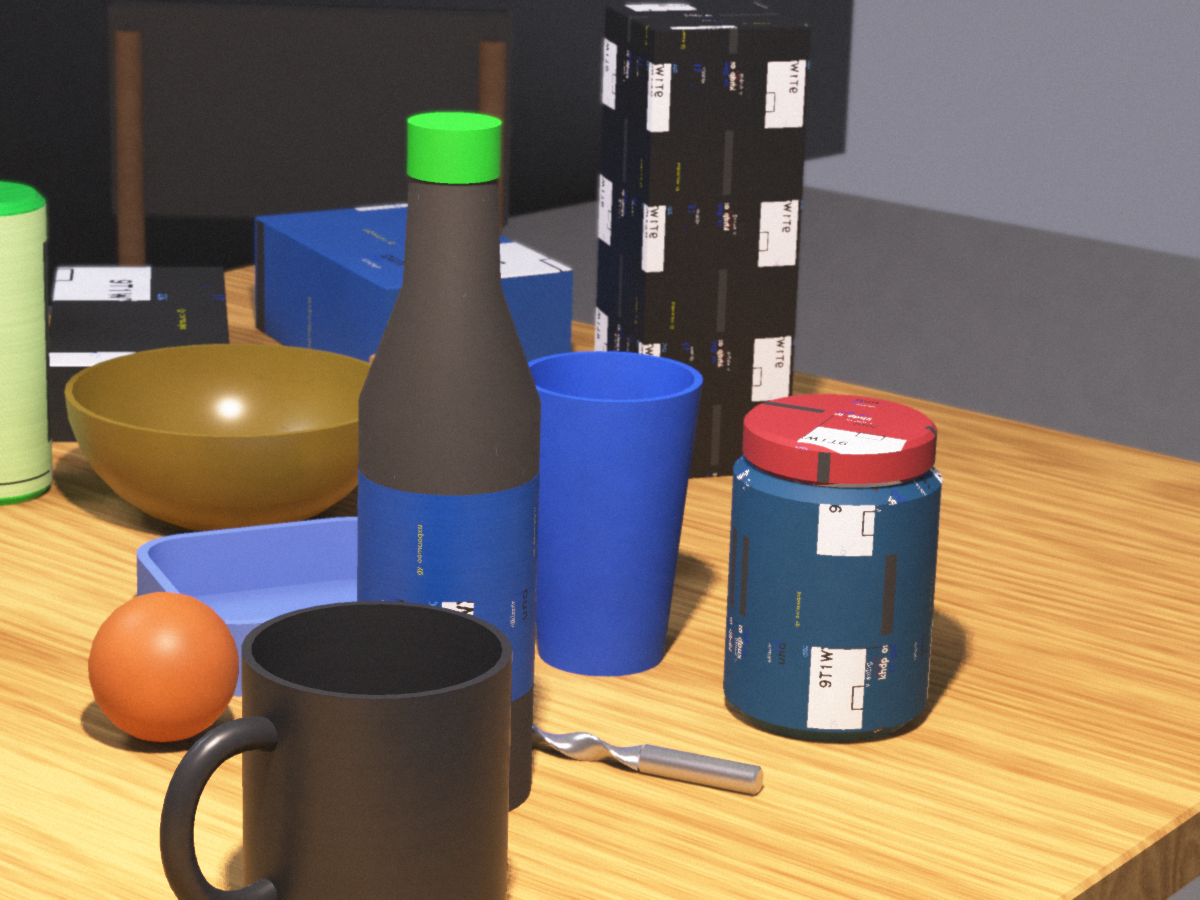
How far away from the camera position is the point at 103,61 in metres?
5.171

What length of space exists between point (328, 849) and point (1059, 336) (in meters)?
4.459

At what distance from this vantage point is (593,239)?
582.2cm

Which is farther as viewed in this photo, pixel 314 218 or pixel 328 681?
pixel 314 218

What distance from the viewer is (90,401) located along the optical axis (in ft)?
4.249

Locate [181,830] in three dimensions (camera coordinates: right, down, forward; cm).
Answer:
(-12.0, 10.9, 85.0)

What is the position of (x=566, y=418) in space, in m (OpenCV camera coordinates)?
(-0.012, -0.011, 1.084)

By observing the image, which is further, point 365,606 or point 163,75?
point 163,75

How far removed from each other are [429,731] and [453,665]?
67 millimetres

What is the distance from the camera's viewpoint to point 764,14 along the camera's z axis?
4.385 feet

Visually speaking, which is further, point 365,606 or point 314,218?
point 314,218

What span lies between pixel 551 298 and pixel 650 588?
38.6 centimetres

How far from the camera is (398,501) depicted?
96.0cm

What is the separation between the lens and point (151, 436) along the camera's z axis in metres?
1.213

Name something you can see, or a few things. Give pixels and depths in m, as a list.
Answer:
- box [704,202]: 1.317 m

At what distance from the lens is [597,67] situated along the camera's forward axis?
6.063m

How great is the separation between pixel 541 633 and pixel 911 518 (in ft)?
0.535

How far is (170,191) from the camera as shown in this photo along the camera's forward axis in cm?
314.4
